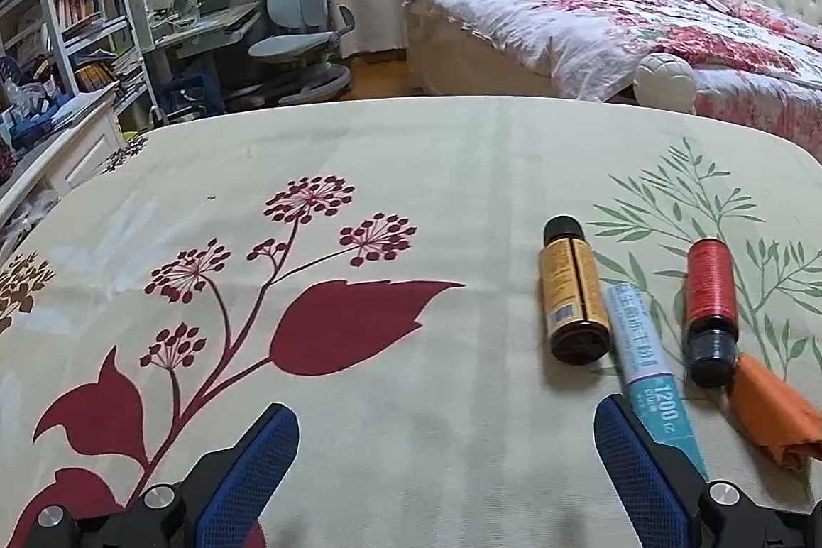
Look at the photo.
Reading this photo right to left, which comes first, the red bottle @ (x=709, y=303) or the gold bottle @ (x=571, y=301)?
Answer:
the red bottle
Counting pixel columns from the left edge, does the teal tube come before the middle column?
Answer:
no
